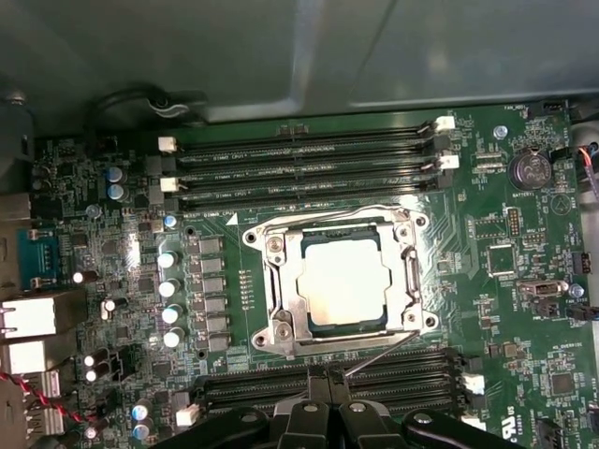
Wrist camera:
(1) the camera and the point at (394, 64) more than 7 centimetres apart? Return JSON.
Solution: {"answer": true}
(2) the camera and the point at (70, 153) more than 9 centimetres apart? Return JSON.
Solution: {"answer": true}
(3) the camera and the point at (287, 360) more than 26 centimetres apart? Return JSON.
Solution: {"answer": false}
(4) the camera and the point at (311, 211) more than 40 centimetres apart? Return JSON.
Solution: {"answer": false}
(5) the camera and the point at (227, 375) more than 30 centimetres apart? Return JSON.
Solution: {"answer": false}
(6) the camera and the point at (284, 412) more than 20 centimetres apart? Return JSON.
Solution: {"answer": false}
